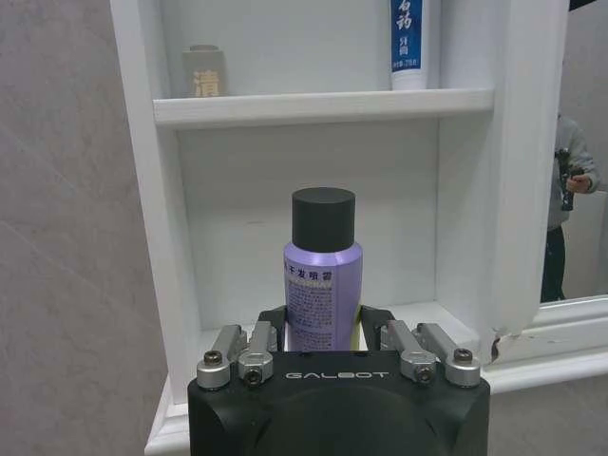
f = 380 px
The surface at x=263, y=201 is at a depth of 13.7 inches.
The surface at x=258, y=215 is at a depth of 13.8 inches.
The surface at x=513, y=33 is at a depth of 10.3 inches.
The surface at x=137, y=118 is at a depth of 9.5 inches.
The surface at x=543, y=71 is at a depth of 10.7 inches.
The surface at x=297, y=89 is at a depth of 13.0 inches.
